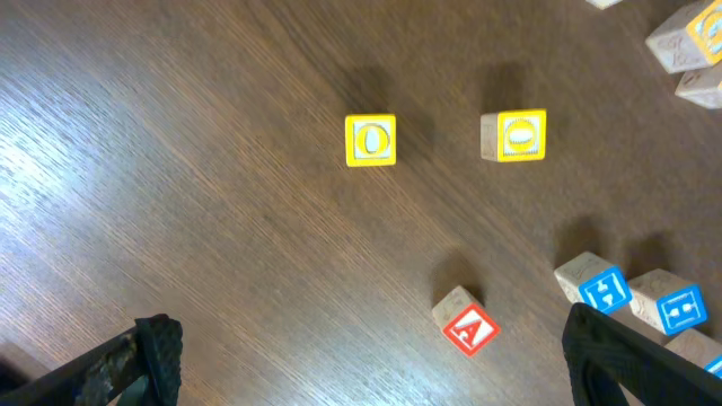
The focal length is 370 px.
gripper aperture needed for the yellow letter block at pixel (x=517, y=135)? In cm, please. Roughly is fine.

~4 cm

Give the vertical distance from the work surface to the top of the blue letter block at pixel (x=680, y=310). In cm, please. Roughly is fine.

~3 cm

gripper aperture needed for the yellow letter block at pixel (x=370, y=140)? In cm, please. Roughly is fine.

~3 cm

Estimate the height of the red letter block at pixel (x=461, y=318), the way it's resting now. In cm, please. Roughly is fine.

~3 cm

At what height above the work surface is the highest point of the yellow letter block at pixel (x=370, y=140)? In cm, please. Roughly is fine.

~3 cm

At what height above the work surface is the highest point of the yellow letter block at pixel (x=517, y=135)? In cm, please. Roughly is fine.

~3 cm

